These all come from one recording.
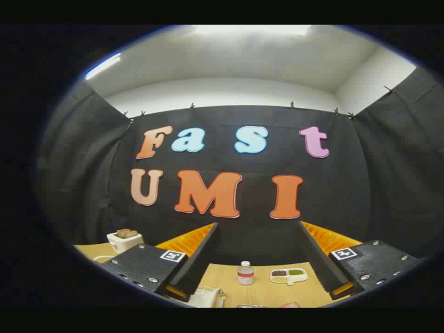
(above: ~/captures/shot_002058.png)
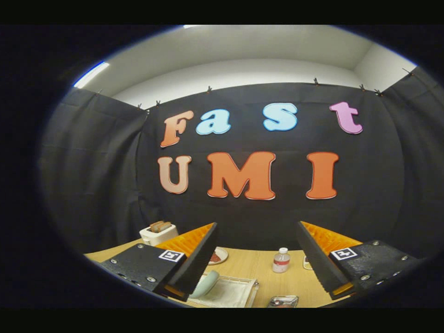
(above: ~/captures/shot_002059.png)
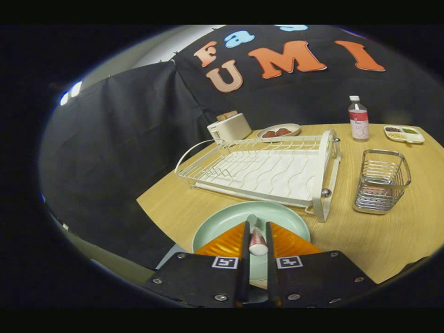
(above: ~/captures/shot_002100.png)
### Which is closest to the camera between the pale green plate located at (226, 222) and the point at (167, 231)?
the pale green plate located at (226, 222)

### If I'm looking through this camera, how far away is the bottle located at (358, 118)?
about 27.6 cm

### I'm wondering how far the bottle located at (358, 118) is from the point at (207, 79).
about 92.7 cm

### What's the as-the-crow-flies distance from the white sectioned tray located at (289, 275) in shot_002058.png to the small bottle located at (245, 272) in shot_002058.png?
about 20.7 cm

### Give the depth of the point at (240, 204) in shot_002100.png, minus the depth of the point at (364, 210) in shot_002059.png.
-15.6 cm

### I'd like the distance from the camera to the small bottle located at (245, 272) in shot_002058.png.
about 37.6 cm

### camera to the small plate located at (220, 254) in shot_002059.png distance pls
about 59.1 cm

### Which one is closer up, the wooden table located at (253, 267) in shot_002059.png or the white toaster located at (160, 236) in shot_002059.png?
the wooden table

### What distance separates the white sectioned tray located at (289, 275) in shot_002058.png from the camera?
about 40.2 cm

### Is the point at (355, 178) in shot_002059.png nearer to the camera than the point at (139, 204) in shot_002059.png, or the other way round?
the point at (355, 178) in shot_002059.png

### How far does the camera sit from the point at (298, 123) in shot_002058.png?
about 76.7 cm

